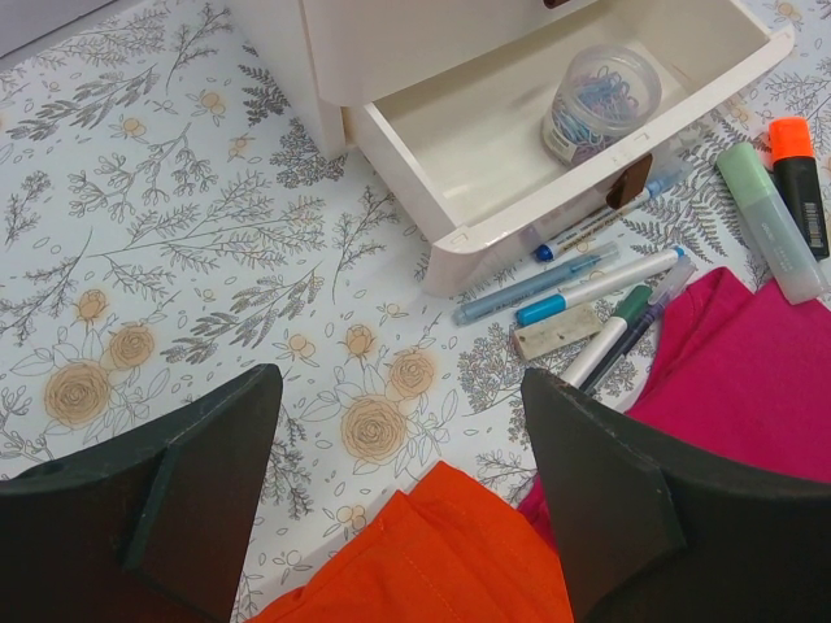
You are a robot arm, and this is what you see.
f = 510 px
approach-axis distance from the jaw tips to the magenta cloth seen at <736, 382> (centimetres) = 8.5
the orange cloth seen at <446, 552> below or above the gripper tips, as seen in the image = below
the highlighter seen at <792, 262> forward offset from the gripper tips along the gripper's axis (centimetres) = 15.3
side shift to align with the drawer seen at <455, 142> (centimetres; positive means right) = +3.5
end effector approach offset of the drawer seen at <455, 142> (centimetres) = 24.7
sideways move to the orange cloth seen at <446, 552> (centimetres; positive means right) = +2.2
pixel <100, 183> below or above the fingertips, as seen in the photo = above
